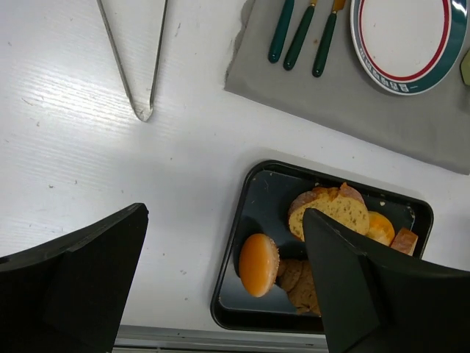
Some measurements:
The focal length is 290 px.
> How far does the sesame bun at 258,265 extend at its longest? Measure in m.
I make the sesame bun at 258,265 about 0.080m.
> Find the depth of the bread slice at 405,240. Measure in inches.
About 16.9in.
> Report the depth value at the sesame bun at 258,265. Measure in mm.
The camera is 361mm from the sesame bun at 258,265.
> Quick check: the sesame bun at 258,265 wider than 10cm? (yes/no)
No.
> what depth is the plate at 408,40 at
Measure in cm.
40.8cm.
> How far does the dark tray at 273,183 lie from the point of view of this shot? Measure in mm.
396mm or so.
